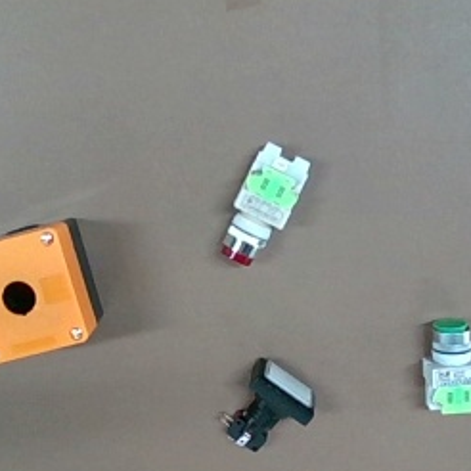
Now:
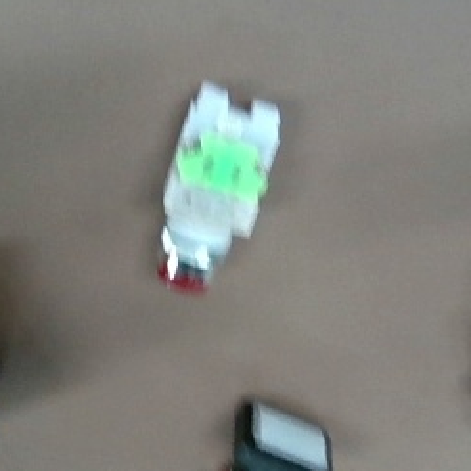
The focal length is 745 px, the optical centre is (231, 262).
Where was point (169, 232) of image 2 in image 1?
[234, 225]
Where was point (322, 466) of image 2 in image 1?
[308, 404]
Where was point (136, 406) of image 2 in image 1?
[188, 351]
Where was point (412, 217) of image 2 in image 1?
[384, 245]
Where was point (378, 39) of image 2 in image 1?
[372, 132]
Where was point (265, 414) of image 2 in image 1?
[273, 366]
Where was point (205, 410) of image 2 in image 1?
[233, 362]
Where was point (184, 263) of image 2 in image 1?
[240, 245]
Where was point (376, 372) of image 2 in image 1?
[351, 352]
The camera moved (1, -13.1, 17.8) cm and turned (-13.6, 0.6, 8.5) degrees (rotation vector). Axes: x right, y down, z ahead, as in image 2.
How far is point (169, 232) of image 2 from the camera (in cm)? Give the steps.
In image 1: (234, 225)
Lens distortion: small
Without the rotation = (234, 225) rotated by (13.6, -0.6, -8.5) degrees = (207, 43)
Disparity in y = 43 - 232 = -189 px
Pixels from centre = 43 - 262 = -219 px
Depth = (focal length × move down - pixels from centre × move ahead) / disparity = (745 × (-13.1) - (-219) × 17.8) / (-189) = (-9759.5 - (-3898.2)) / (-189) = -5861.3 / (-189) = 31.0 cm
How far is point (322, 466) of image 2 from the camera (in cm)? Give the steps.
In image 1: (308, 404)
Lens distortion: small
Without the rotation = (308, 404) rotated by (13.6, -0.6, -8.5) degrees = (306, 214)
Disparity in y = 214 - 466 = -252 px
Pixels from centre = 214 - 262 = -48 px
Depth = (focal length × move down - pixels from centre × move ahead) / disparity = (745 × (-13.1) - (-48) × 17.8) / (-252) = (-9759.5 - (-854.4)) / (-252) = -8905.1 / (-252) = 35.3 cm
